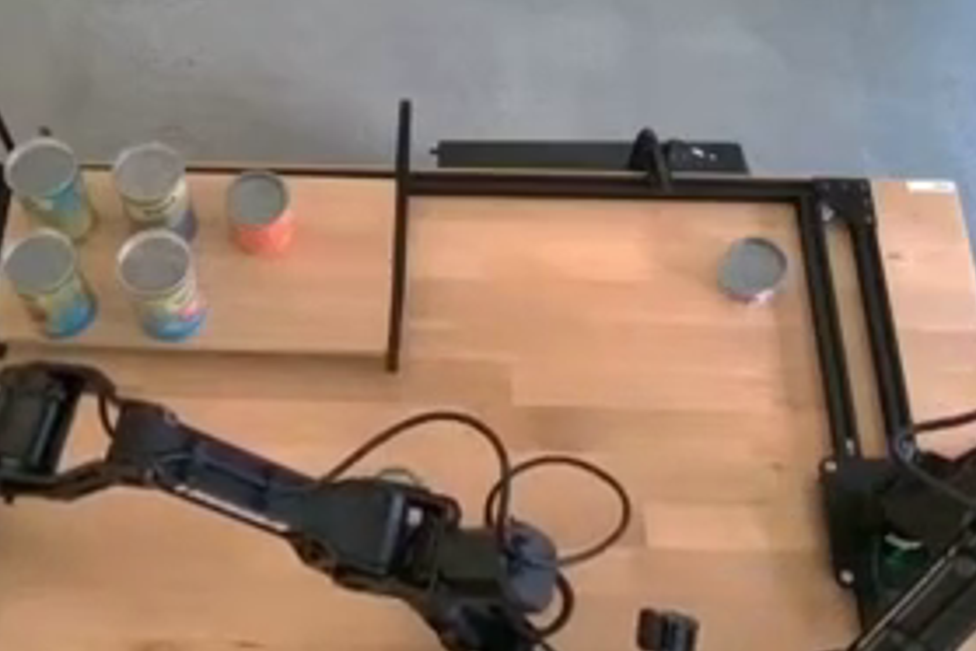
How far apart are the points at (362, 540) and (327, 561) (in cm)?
2.9
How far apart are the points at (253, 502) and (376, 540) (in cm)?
9.7
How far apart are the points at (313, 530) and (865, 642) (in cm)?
36.2
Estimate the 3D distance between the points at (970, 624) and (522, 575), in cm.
28.4
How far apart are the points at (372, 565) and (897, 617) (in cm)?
33.8
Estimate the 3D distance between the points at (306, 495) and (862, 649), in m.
0.37
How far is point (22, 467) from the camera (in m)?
0.73
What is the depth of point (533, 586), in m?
0.80
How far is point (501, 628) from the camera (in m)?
0.90
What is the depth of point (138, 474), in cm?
71.0
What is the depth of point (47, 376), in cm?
75.3
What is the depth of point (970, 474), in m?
0.80
